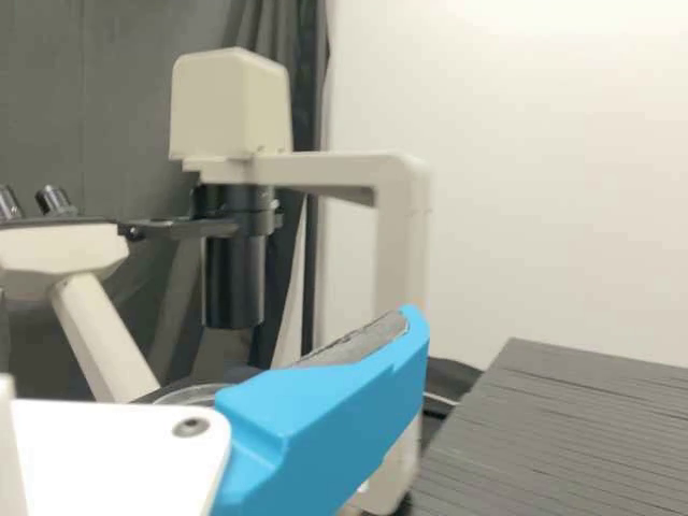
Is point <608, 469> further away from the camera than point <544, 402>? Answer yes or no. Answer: no
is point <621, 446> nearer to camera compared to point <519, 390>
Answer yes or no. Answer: yes
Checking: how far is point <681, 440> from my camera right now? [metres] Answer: 0.428 meters
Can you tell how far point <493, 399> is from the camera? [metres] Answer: 0.499 meters
